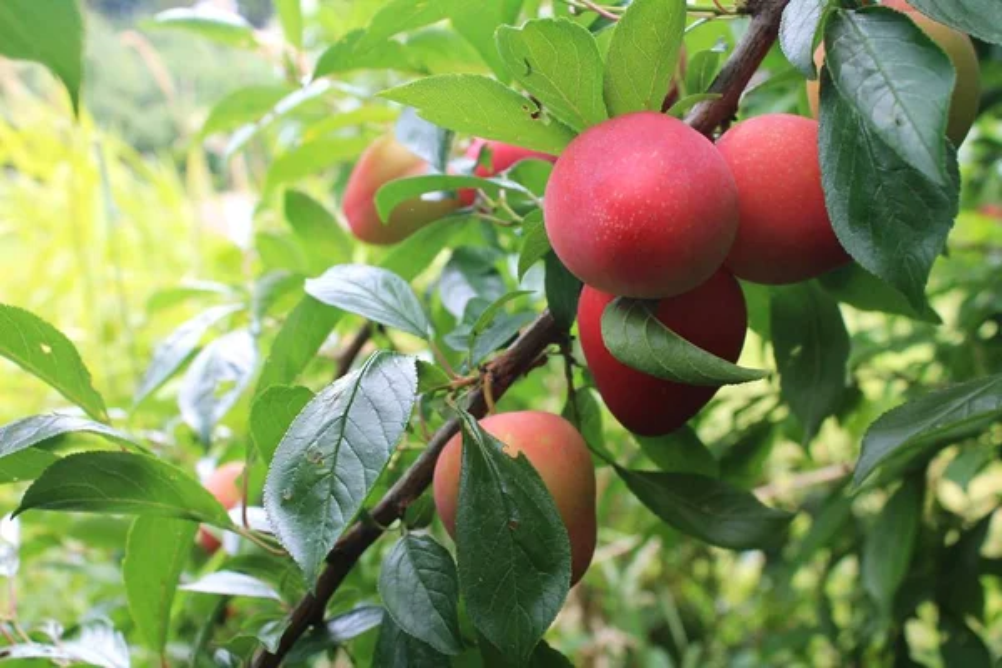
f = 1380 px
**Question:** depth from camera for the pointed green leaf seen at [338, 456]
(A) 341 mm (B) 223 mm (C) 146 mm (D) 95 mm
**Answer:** A

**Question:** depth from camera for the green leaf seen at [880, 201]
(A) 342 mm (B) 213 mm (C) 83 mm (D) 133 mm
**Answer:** A

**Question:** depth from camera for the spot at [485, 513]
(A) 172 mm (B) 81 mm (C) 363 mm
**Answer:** C

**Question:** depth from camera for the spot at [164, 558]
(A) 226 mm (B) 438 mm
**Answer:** B

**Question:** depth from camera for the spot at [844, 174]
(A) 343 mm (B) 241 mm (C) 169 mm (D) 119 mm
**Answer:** A

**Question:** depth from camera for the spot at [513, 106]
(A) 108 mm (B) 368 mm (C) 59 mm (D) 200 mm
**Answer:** B

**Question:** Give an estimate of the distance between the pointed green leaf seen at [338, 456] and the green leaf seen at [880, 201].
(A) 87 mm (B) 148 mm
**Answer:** B

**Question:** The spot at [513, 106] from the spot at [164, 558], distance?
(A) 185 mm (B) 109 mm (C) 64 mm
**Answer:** A

